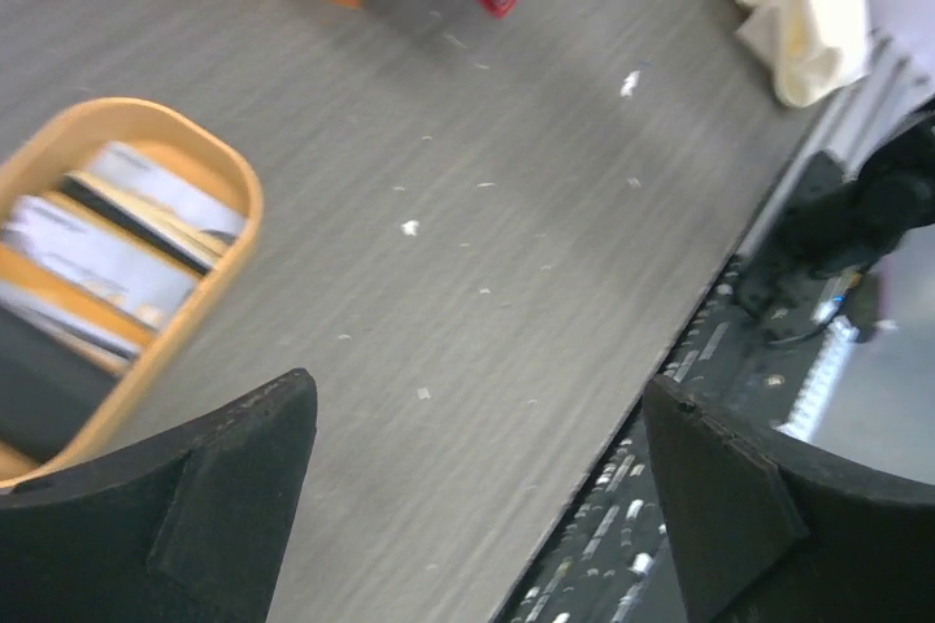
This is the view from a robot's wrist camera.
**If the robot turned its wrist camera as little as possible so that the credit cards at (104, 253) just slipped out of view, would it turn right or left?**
right

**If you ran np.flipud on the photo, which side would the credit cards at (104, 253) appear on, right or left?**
left

